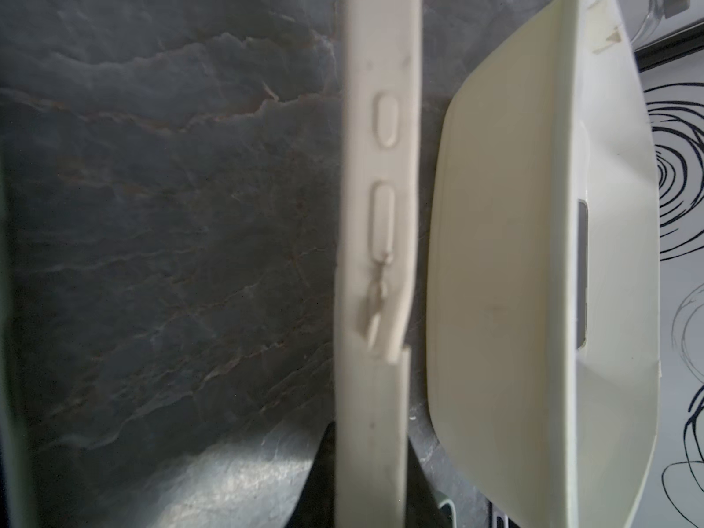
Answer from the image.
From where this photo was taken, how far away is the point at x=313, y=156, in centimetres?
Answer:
12 cm
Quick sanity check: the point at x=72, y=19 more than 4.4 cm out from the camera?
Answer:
Yes
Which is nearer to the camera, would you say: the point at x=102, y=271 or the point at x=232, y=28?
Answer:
The point at x=102, y=271
